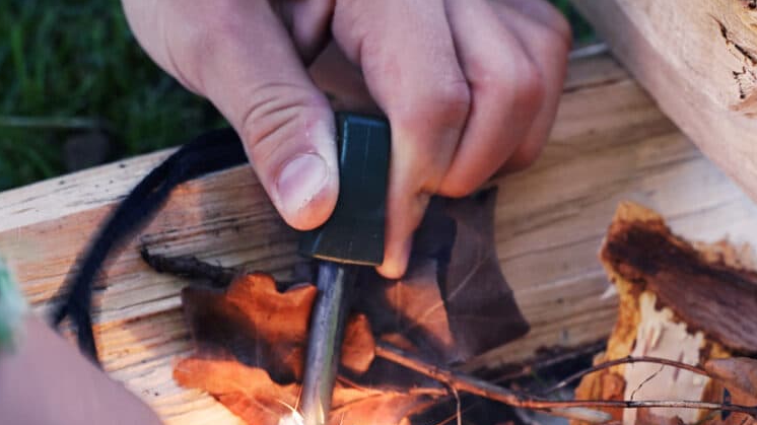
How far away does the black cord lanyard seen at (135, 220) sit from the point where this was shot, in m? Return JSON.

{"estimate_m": 0.436}

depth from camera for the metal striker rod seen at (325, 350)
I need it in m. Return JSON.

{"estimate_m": 0.418}

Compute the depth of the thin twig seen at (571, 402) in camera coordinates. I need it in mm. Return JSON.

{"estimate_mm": 412}

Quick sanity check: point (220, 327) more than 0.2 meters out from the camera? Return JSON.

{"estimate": true}

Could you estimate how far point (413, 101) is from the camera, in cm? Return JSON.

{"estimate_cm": 40.9}

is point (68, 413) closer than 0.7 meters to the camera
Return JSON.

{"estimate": true}

